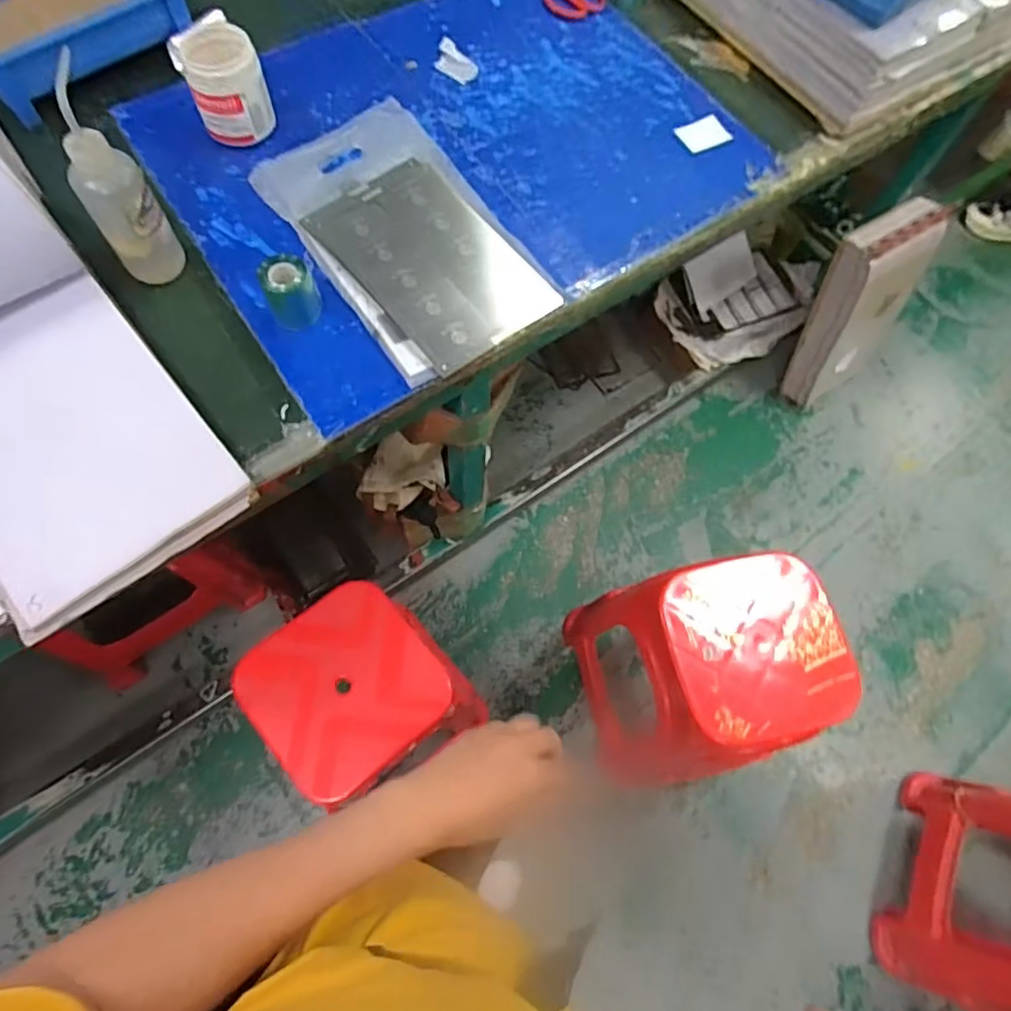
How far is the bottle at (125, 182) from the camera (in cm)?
69.4
